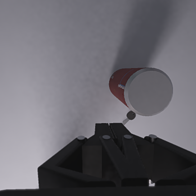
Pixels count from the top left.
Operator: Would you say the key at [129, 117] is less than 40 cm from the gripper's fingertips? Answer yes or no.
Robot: yes
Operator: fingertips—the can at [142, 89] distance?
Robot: about 94 mm
